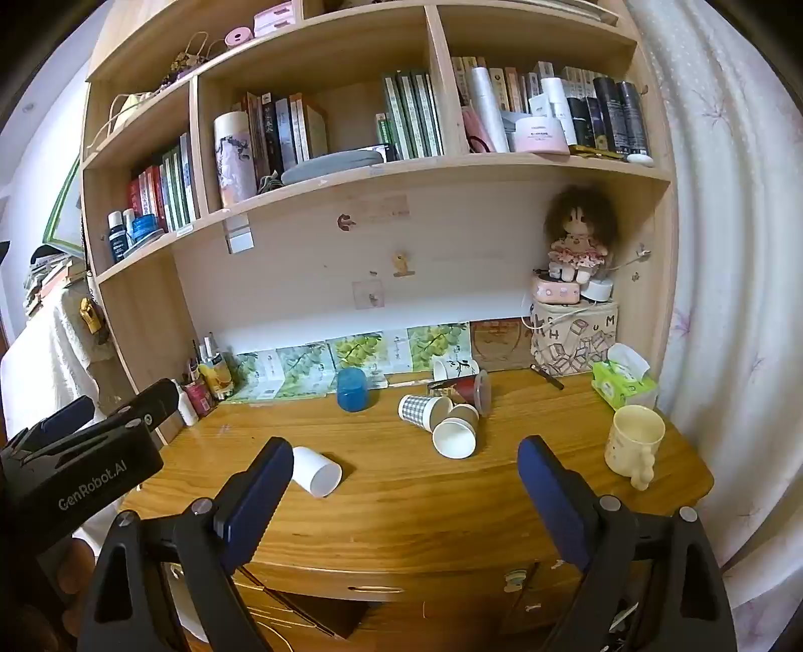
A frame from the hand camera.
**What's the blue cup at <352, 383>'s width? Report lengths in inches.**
I'd estimate 2.7 inches.

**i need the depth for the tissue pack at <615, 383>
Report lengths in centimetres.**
Somewhere near 49.0 centimetres.

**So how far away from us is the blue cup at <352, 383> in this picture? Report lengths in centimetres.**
It's 66.2 centimetres away.

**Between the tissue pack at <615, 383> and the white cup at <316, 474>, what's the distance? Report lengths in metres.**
About 0.550 metres, straight-line.

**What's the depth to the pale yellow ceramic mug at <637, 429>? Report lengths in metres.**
The camera is 0.388 metres from the pale yellow ceramic mug at <637, 429>.

